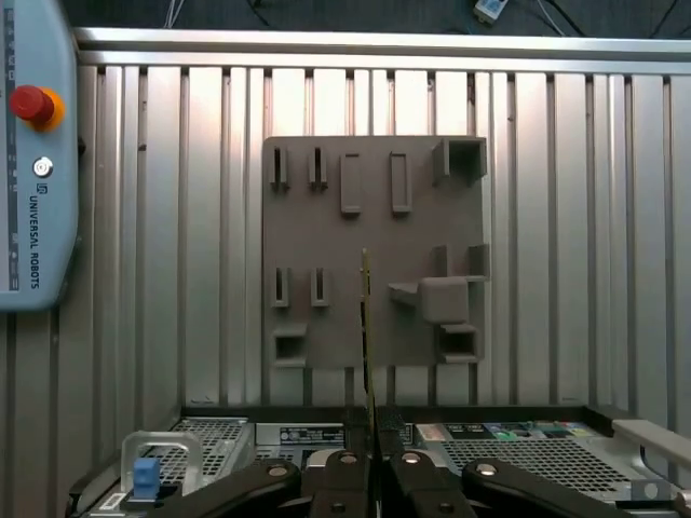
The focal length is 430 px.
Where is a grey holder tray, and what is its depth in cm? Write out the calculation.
Location: (400, 199)
Edge pixels: (374, 137), (376, 364)
Apparent size = √((376 − 374)² + (364 − 137)²) = 227 px
Real size ≈ 21.4 cm
Distance = focal length × real size ÷ apparent size = 430 × 21.4 ÷ 227 = 40.5 cm
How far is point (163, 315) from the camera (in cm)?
40.1
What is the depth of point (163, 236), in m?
0.403
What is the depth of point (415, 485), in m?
0.097
